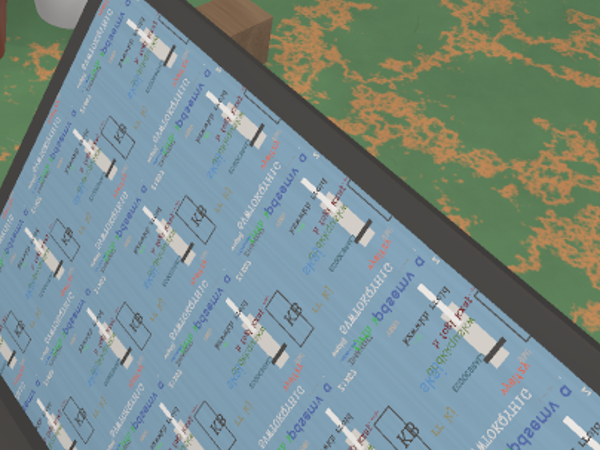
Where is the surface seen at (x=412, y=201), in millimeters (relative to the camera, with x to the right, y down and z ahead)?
(35, -8, 272)

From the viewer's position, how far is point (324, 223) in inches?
11.41

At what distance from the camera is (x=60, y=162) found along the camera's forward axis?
368 millimetres

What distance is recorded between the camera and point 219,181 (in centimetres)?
31.6

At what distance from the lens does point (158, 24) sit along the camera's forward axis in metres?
0.333

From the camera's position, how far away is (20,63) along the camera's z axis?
57.9 cm

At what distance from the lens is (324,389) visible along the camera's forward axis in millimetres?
291

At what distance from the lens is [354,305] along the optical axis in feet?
0.931

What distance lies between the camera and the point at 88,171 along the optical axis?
0.357m

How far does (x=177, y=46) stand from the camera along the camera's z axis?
0.327m
